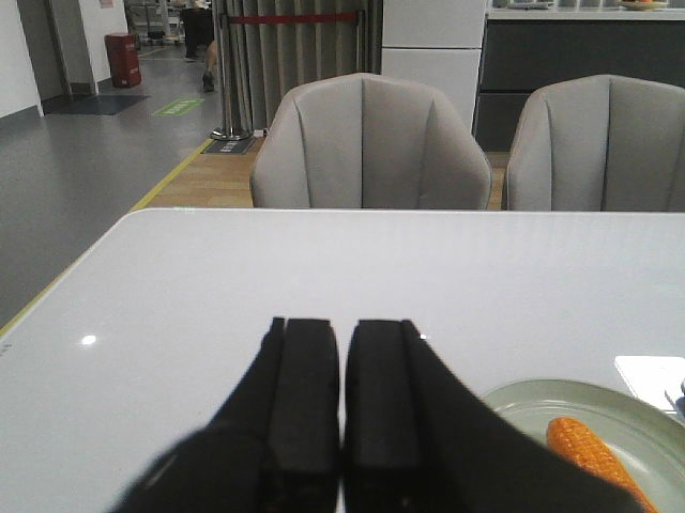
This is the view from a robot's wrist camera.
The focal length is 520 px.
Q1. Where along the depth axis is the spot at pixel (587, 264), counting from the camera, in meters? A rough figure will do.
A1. That's 0.72m.

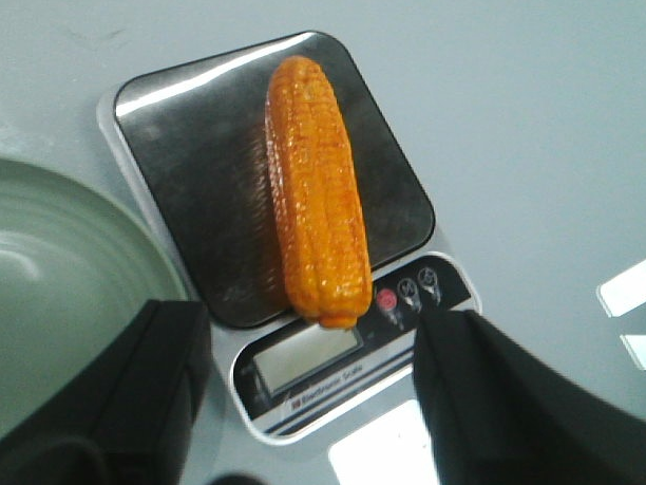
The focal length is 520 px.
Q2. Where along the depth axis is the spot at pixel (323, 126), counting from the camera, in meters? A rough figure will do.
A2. That's 0.24m.

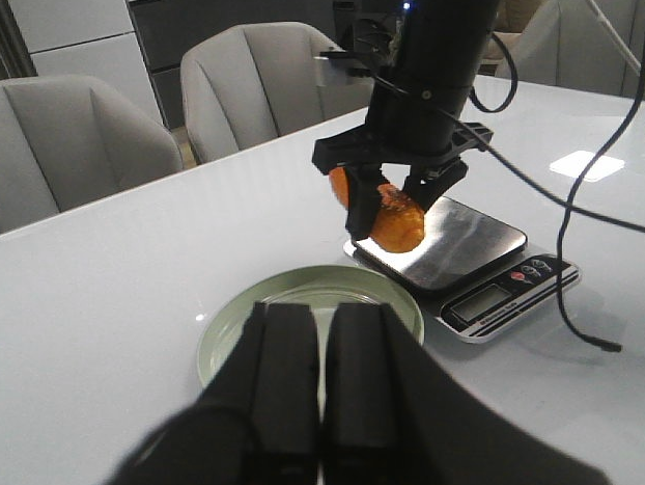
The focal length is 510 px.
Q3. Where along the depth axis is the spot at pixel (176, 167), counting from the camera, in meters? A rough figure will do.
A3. That's 1.06m.

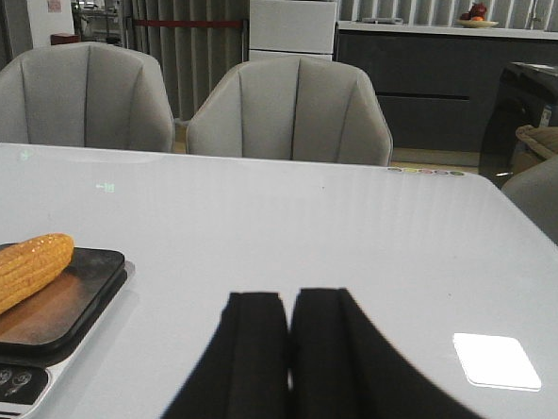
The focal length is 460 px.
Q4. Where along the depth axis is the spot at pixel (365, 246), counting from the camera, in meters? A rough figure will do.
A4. That's 0.58m.

